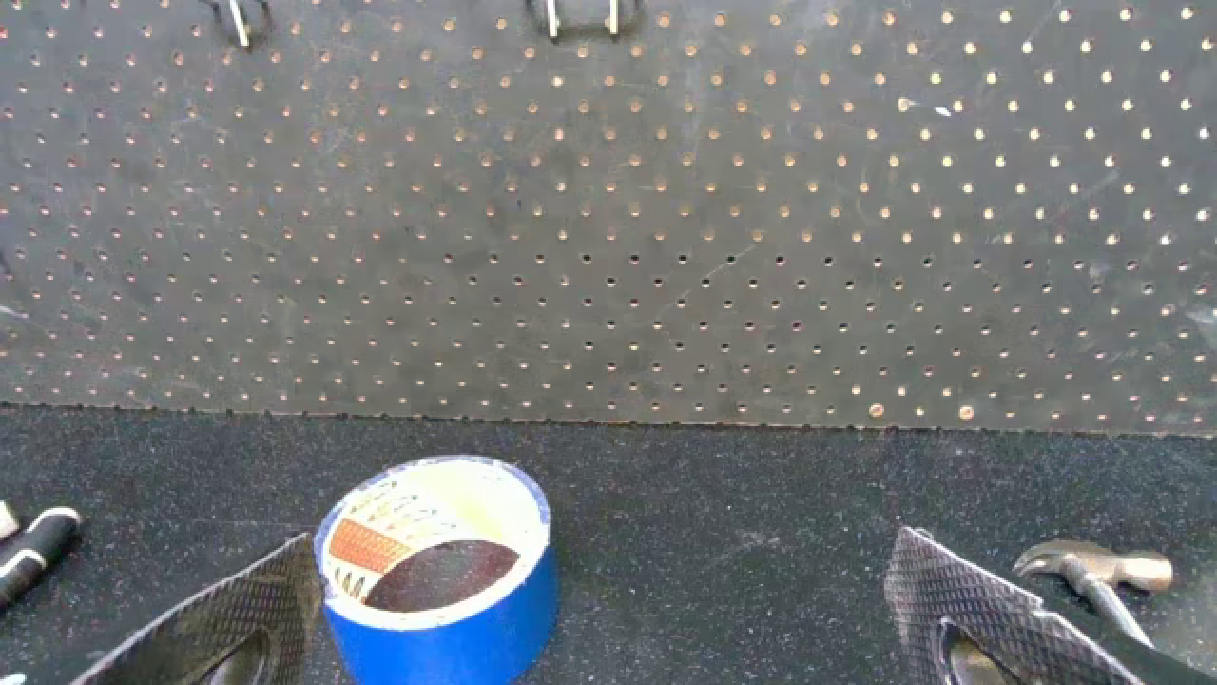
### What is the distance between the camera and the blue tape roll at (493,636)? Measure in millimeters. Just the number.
224

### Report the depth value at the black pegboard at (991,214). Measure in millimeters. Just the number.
317

